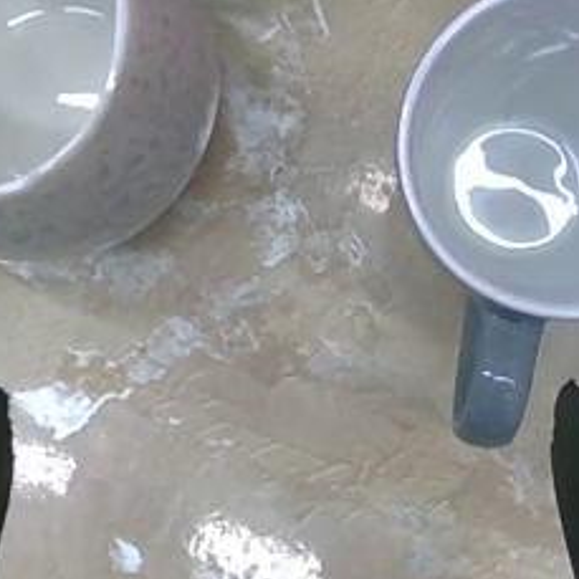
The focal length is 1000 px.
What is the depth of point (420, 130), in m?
0.211
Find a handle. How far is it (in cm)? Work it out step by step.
Pixel: (499, 357)
Endpoints: (457, 368), (532, 381)
Span in the image = sqrt((532 - 457)^2 + (381 - 368)^2) = 76 px
True span: about 1.7 cm
Distance = focal length * true span / span in the image = 1000 * 1.7 / 76 = 22.4 cm
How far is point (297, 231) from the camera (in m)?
0.289
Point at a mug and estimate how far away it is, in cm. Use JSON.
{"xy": [3, 59], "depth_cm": 29.7}
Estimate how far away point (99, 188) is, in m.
0.222
